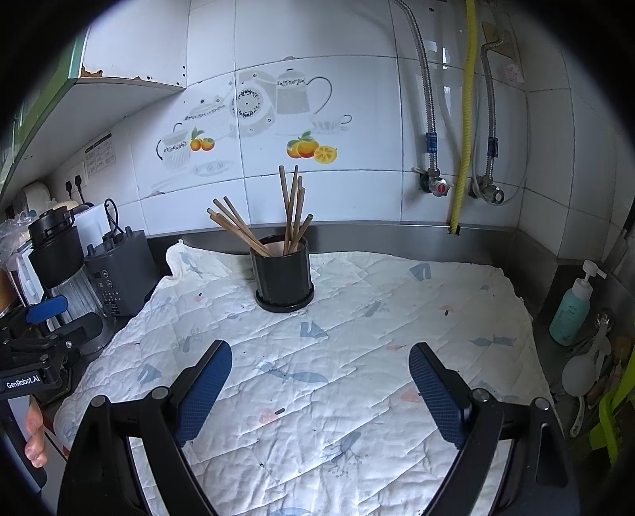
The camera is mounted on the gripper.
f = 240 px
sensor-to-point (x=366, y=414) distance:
0.25 m
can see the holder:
yes
